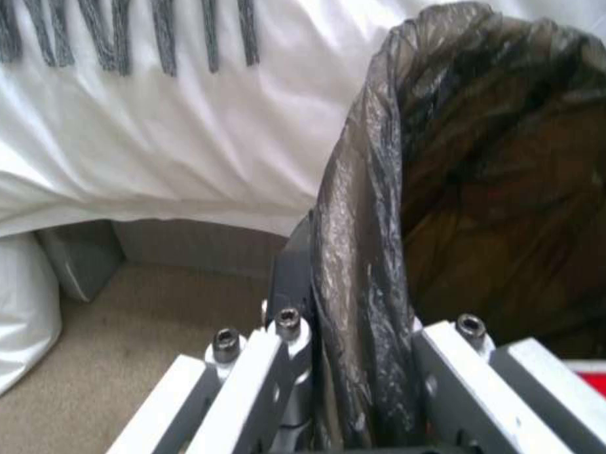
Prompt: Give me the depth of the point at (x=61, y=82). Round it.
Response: 16 in.

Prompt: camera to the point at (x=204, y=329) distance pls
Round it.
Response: 25 in.

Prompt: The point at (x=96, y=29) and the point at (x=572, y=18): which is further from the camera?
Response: The point at (x=96, y=29).

